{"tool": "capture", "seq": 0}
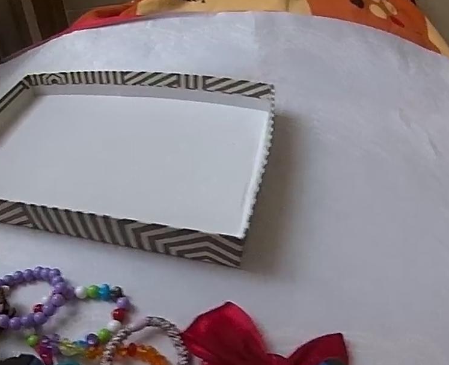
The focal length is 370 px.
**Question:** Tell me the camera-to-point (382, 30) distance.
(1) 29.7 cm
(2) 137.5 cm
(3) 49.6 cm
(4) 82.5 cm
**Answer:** 3

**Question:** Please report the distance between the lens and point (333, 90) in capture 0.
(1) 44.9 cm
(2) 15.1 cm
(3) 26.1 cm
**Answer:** 1

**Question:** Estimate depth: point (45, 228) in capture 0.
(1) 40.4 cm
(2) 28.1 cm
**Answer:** 2

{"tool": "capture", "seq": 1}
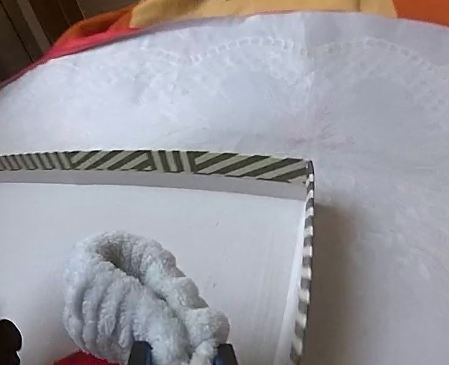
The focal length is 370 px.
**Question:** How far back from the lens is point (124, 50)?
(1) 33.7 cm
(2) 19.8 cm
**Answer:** 1

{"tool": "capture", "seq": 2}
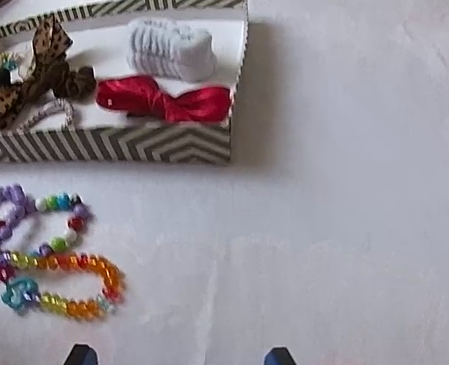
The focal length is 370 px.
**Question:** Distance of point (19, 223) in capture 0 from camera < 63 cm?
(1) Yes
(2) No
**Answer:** 1

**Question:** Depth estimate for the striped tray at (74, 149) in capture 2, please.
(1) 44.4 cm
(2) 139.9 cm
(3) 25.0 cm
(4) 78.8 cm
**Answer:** 3

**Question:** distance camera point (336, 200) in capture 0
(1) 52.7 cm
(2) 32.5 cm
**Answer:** 2

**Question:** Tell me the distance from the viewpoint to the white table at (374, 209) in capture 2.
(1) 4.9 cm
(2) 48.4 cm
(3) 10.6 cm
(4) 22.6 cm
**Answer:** 4

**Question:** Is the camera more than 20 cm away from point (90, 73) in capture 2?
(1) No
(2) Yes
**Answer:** 2

